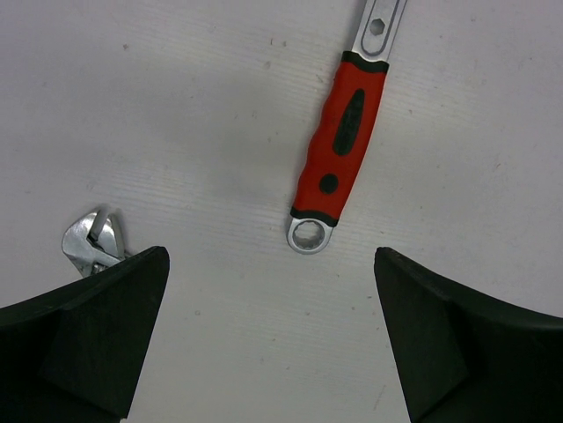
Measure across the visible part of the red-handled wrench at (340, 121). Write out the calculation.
Actual size ≈ 3.3 cm
Edge pixels: (321, 115), (371, 132)
Size in the image = √((371 − 321)² + (132 − 115)²) = 53 px
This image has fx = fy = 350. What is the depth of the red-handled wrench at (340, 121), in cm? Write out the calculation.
Depth = focal length × actual size ÷ size in the image = 350 × 3.3 ÷ 53 = 21.8 cm
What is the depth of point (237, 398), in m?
0.30
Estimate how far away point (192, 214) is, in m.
0.24
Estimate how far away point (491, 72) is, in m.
0.22
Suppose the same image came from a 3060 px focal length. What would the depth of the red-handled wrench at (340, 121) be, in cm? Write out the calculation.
Depth = focal length × actual size ÷ size in the image = 3060 × 3.3 ÷ 53 = 190.5 cm
